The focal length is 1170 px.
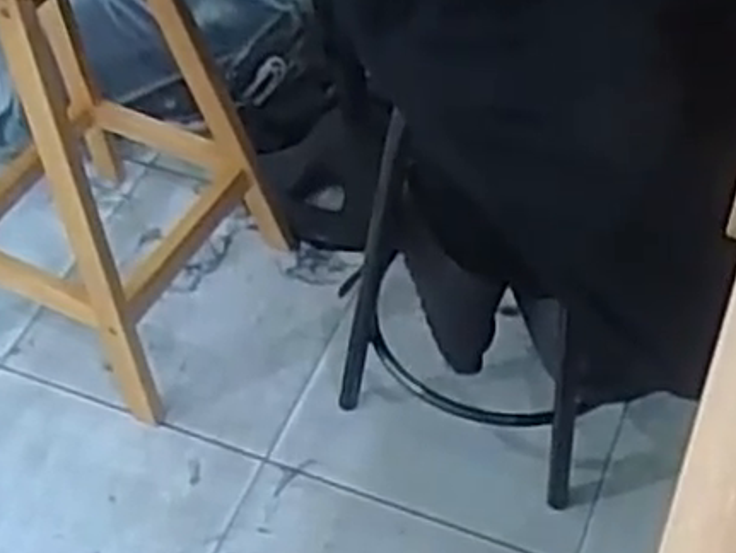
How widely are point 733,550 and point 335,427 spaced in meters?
0.96

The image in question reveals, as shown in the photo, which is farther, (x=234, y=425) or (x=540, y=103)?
(x=234, y=425)

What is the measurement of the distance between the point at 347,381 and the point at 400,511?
0.18m

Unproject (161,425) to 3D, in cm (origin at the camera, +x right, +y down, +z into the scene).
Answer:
(-25.8, 18.7, 147.8)

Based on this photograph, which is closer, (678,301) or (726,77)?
(726,77)

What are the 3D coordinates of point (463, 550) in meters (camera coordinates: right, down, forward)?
(0.112, 0.318, 1.366)

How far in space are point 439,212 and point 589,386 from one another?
263 millimetres

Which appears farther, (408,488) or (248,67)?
(248,67)

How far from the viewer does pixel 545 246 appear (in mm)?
976

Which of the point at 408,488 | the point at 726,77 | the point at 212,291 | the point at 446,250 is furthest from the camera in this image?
the point at 212,291

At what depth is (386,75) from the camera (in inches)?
36.97

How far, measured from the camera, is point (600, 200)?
89.4 centimetres

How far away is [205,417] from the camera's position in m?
1.49

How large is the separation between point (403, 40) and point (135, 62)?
0.76 m

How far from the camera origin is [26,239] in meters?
1.72

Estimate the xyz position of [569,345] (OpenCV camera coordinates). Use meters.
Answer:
(0.218, 0.075, 1.261)

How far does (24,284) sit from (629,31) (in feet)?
2.77

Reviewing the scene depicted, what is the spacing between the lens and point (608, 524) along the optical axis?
1.37m

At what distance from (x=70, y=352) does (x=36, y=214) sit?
0.848 feet

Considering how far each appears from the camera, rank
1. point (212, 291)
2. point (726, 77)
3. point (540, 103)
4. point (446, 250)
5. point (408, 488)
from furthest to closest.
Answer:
1. point (212, 291)
2. point (408, 488)
3. point (446, 250)
4. point (540, 103)
5. point (726, 77)

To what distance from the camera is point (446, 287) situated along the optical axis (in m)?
1.30

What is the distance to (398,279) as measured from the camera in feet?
5.10

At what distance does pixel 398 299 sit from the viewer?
1560mm
